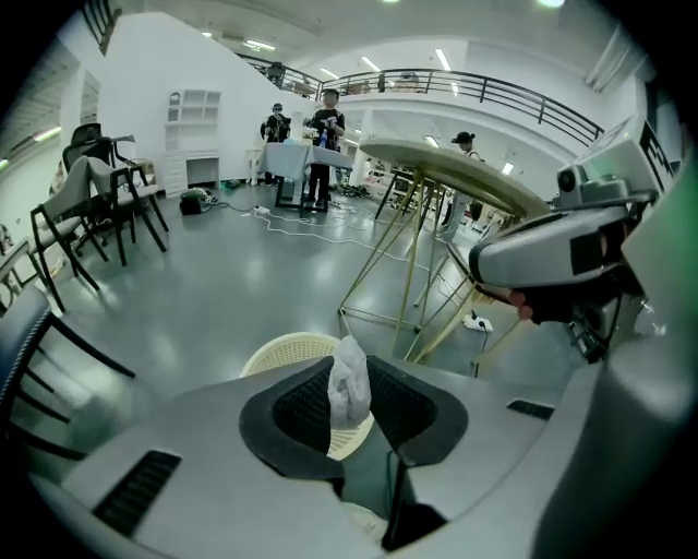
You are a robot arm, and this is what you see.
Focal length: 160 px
### How far from the camera would you say the spot at (320,309) is (cm)?
That's 84.9 centimetres.

### I need to know: is the trash can at pixel (285,354) over 80 centimetres from the camera?
no

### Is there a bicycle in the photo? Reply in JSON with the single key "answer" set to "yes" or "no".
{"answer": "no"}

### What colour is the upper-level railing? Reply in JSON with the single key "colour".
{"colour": "black"}

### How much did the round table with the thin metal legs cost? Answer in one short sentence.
I can't tell its price from the photo.

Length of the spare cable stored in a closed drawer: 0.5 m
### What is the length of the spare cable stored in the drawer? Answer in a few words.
0.5 m

### Roughly how far is the trash can at pixel (285,354) from the spot at (449,250) in the actual scene (cm)?
approx 80.4 centimetres

### Judging from the image, how far is the spot at (293,271) from the spot at (216,213) (cm)?
Straight line: 148.7 centimetres.

